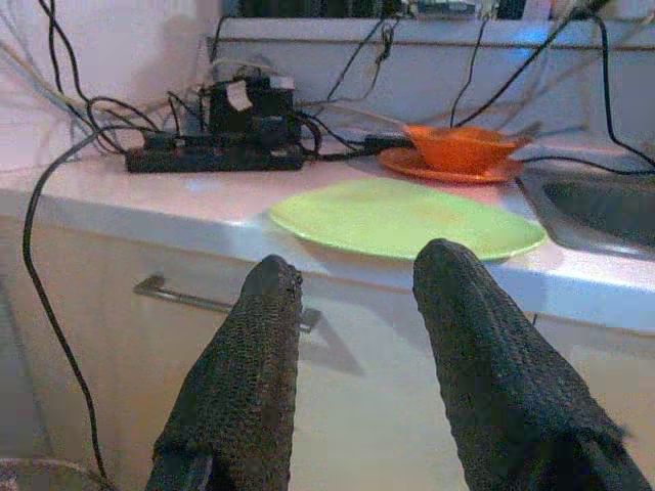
Q1. Depth estimate for the white desk at pixel (155, 195), please. (Unit: millimetres) Format: JSON
A1. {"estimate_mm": 488}

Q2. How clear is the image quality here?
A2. Rather grainy and soft

Q3. How far apart are the surface at (362, 352) and the black adapter at pixel (251, 102) in real space, point to point? (Unit: millimetres) Format: JSON
A3. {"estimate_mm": 557}

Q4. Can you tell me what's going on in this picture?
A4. Two dark gripper fingers point toward a white counter holding dishes, a power strip with tangled black cables, and a metal sink at the right.

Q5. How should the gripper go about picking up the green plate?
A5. Grip it gently by its rim and keep it level while lifting.

Q6. I'd like the distance from the camera to the black adapter at pixel (251, 102). (Unit: millimetres) Format: JSON
A6. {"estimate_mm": 787}

Q7. Estimate the camera's range to the surface at (362, 352). (Unit: millimetres) Format: JSON
A7. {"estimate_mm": 424}

